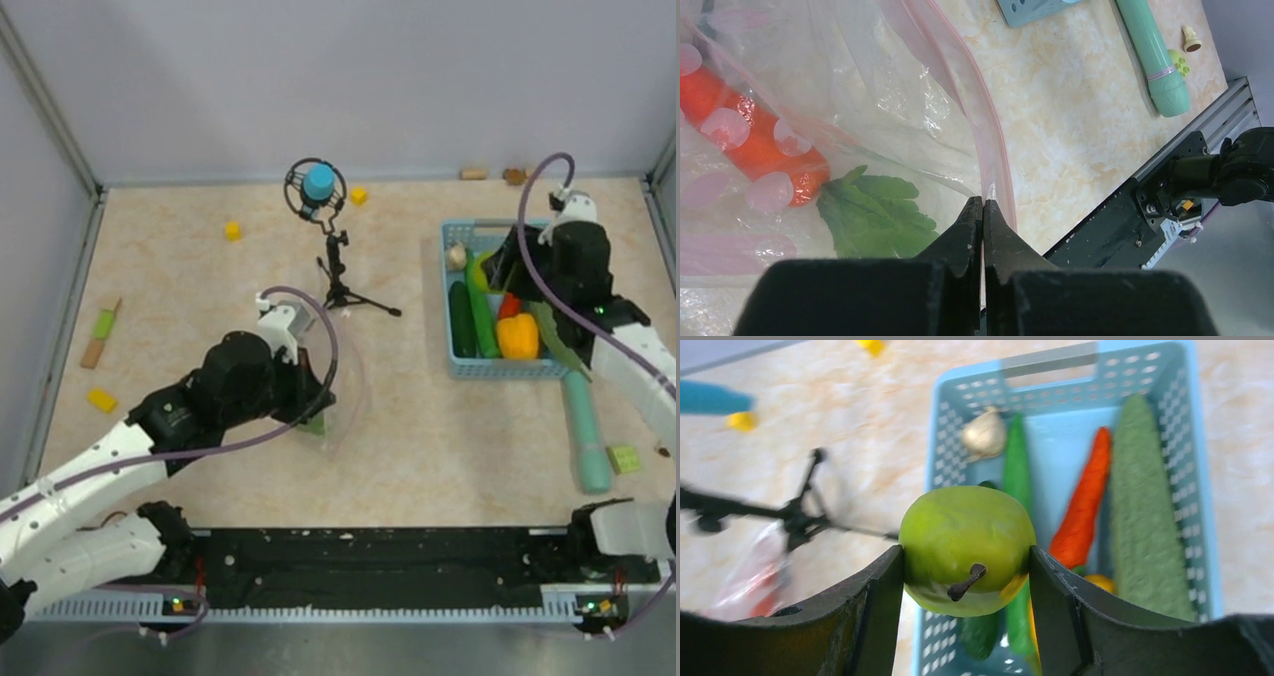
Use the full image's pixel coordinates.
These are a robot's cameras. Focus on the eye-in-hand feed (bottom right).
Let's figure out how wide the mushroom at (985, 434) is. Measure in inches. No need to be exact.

roughly 2 inches

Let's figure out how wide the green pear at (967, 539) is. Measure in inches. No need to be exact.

roughly 2 inches

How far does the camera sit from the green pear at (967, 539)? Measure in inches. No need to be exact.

roughly 5 inches

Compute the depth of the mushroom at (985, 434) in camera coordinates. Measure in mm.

roughly 302 millimetres

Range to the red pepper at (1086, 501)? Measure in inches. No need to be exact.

roughly 11 inches

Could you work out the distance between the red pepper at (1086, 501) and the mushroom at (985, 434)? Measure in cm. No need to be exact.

roughly 12 centimetres

